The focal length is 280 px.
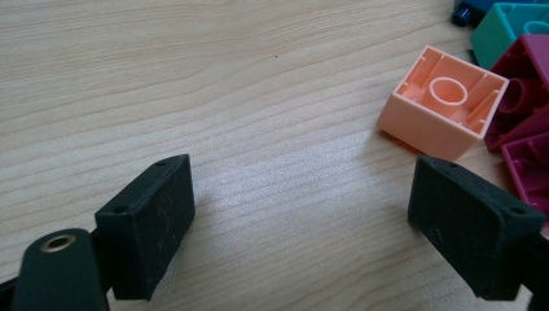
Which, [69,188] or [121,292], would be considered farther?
[69,188]

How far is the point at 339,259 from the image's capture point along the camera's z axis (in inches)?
3.74

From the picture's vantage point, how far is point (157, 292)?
9.0 cm

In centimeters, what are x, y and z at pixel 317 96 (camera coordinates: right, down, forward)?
(2.0, -2.7, 12.8)

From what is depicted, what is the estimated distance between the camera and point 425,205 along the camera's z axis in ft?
0.272

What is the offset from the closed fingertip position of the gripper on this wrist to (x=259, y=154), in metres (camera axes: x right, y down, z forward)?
(-0.016, -0.008, 0.000)

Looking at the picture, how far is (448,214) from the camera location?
73 mm

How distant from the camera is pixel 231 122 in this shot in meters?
0.121

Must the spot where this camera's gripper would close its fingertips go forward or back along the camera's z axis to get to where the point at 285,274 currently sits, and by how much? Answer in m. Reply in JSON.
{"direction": "back", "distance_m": 0.021}

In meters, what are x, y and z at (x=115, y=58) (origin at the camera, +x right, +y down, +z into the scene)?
(-0.079, -0.048, 0.139)

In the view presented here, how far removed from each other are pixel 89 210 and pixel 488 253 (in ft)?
0.400

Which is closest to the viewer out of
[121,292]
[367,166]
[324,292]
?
[121,292]

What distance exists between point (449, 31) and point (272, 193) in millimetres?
132

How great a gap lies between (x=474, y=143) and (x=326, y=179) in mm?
50

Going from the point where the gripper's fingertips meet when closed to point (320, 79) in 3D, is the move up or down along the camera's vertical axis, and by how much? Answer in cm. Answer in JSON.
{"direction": "up", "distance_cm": 4.4}

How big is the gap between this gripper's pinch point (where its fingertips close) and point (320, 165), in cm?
0.9

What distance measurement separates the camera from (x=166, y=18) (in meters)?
0.154

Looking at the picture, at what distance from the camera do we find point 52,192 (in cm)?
10.6

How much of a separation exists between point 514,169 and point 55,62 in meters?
0.206

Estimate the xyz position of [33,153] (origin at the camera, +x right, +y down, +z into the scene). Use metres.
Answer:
(-0.099, -0.001, 0.114)

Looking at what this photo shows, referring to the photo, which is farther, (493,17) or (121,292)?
(493,17)

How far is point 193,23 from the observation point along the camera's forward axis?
0.152 meters

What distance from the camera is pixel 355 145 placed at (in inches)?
4.57

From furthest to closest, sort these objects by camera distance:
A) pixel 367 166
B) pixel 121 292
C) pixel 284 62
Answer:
1. pixel 284 62
2. pixel 367 166
3. pixel 121 292

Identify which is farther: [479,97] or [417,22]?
[417,22]

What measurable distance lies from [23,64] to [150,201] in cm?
13.2
